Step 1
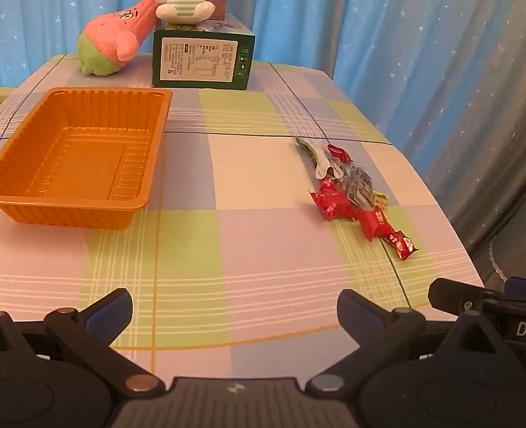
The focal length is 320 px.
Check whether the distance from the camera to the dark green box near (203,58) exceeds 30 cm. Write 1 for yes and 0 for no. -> 1
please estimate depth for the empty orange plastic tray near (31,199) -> 26.0 cm
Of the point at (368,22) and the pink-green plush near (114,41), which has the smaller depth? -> the pink-green plush near (114,41)
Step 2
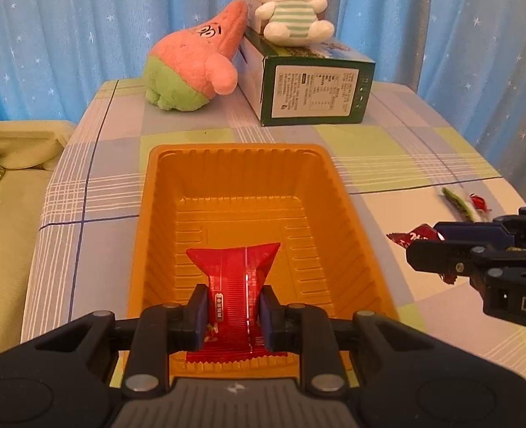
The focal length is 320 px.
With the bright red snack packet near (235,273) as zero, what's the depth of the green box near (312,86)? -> 34.9 cm
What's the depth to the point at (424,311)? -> 31.8 cm
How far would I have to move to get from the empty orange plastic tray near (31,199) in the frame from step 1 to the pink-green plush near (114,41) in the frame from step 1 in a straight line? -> 46.0 cm
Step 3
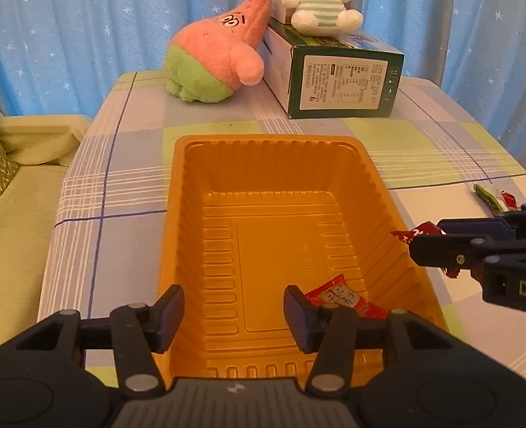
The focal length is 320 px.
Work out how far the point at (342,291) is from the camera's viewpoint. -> 28.0 cm
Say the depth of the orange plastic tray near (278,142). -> 35.1 cm
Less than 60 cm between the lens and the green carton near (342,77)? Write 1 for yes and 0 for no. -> 1
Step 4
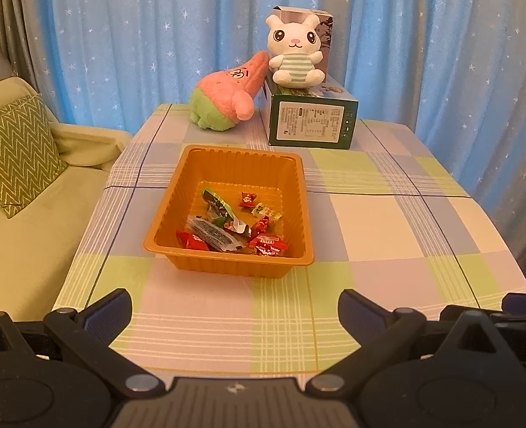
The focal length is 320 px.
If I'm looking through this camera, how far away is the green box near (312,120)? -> 70.8 cm
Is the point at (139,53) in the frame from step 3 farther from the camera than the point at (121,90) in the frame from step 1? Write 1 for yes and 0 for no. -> 1
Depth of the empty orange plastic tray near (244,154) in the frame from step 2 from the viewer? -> 37.7 cm
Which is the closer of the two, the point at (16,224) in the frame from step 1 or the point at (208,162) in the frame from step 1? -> the point at (16,224) in the frame from step 1
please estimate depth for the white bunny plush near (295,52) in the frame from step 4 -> 64.8 cm
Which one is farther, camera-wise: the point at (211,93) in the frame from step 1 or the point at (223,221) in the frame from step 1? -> the point at (211,93) in the frame from step 1
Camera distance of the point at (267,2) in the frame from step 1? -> 80.2 cm
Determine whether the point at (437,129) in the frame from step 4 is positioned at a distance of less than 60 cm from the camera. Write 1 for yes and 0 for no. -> 0
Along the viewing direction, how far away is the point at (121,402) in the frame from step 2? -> 5.2 cm
